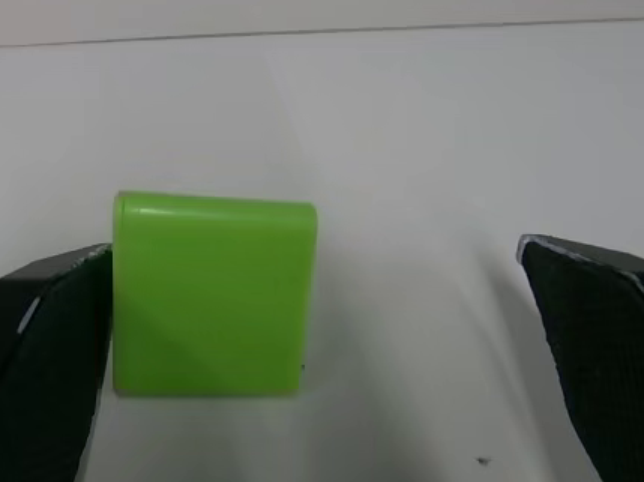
lime green block pixel ... x=213, y=293
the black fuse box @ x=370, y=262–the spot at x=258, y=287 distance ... Not in frame.
